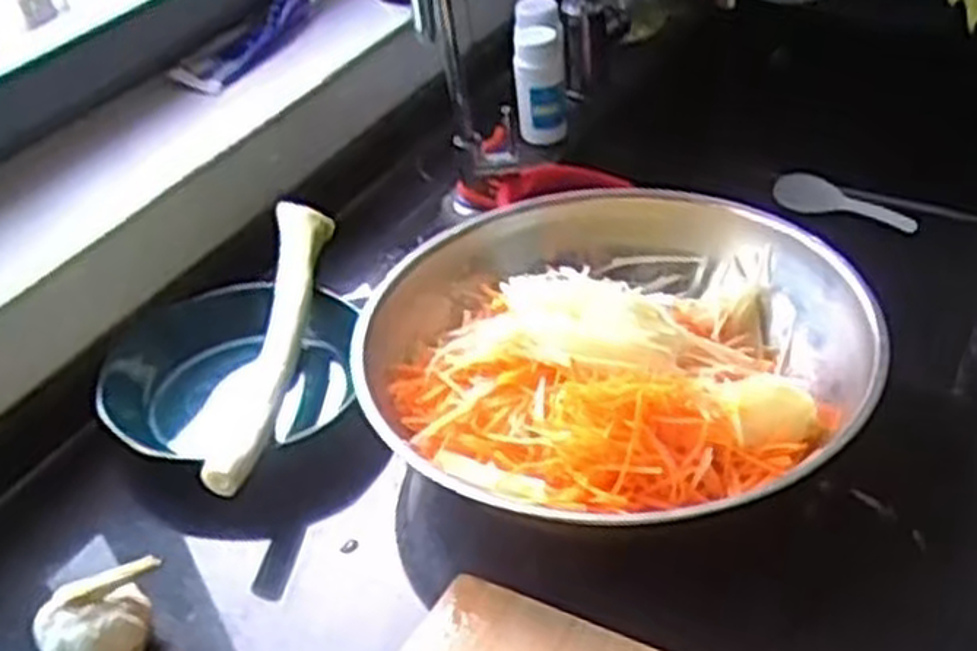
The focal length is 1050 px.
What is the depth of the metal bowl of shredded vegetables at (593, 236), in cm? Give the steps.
Endpoints: (351, 354), (888, 354)
True size ~ 32.9 cm
Size in pixels = 888 - 351 = 537 px
Distance from the camera = focal length * true size / size in pixels = 1050 * 32.9 / 537 = 64.3 cm
